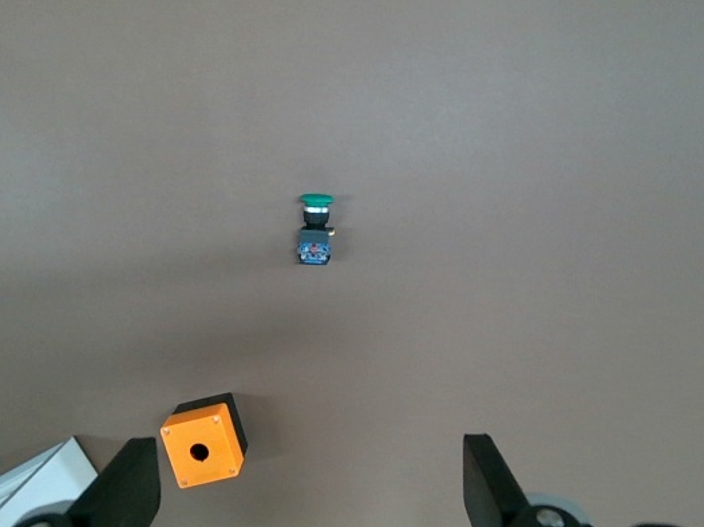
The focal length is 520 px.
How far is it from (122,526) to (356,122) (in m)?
0.516

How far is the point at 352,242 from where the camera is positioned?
0.613 meters

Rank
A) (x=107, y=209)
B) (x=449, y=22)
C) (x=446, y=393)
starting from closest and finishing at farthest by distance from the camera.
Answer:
1. (x=449, y=22)
2. (x=107, y=209)
3. (x=446, y=393)

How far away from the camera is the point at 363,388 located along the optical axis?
646mm

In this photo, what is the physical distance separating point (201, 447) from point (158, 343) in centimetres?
13.6

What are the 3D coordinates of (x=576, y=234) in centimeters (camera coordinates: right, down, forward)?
(26.4, -3.4, 61.0)

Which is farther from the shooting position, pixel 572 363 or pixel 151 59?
pixel 572 363

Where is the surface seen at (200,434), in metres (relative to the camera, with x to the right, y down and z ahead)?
(-0.174, 0.196, 0.592)

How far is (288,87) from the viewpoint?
0.580m

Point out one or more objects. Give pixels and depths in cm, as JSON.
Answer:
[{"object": "orange box", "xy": [202, 442], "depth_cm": 59.3}]

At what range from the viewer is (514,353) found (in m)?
0.637

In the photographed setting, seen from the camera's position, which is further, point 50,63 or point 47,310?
point 47,310

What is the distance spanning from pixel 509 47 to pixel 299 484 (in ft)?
1.929

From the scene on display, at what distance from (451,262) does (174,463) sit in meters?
0.400

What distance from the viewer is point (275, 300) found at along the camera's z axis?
625 millimetres

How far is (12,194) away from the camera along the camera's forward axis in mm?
602

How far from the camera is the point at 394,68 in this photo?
1.889 feet

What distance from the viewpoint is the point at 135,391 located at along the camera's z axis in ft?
2.120
